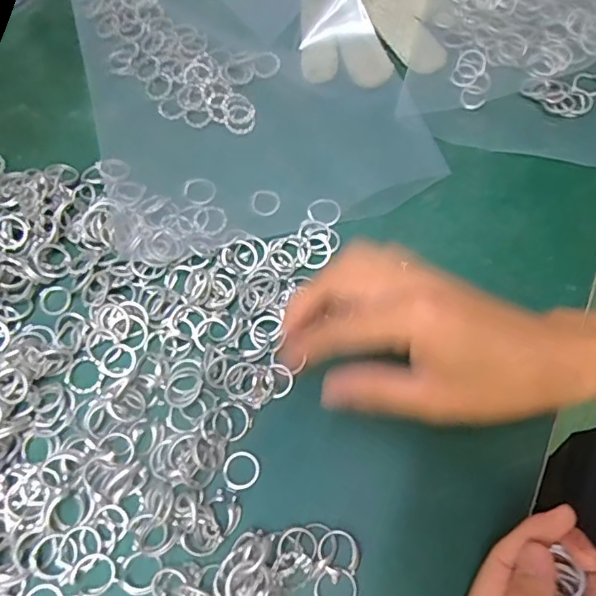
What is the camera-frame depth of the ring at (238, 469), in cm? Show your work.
Opposite edges: (240, 450), (240, 491)
Actual size parallel to the image plane ≈ 2.2 cm
Size in pixels = 491 - 450 = 41 px
Focal length ≈ 540 px
Distance from the camera = focal length * actual size / size in pixels = 540 * 2.2 / 41 = 29.0 cm
